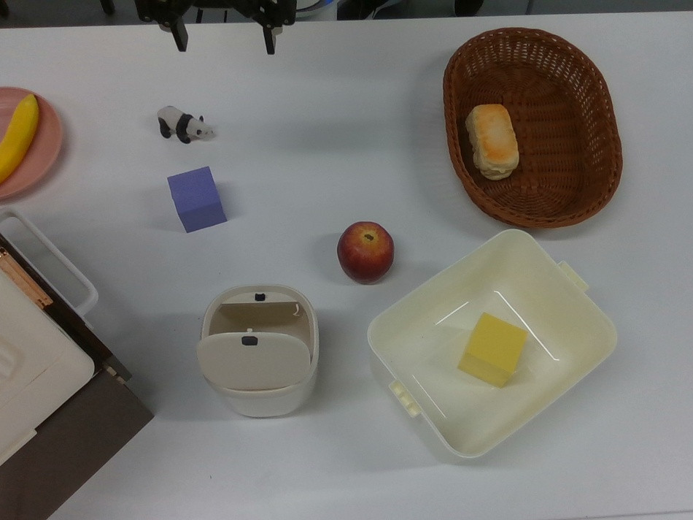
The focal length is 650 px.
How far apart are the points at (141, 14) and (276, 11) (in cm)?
13.0
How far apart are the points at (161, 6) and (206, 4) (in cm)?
5.4
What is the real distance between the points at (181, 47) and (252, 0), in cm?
10.1
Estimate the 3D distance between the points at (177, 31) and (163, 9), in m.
0.02
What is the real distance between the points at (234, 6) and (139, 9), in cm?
9.5
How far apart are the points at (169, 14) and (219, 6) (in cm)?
5.2
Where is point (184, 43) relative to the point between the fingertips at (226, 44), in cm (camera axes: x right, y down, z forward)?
-4.3, -0.1, -0.2
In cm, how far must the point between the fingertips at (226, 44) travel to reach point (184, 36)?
4.4
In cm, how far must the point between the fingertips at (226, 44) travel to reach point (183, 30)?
4.6
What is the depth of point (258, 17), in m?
0.63
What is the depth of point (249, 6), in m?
0.61
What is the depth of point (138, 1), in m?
0.61
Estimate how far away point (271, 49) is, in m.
0.67
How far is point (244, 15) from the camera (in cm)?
61.7
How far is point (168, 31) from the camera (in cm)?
65.8
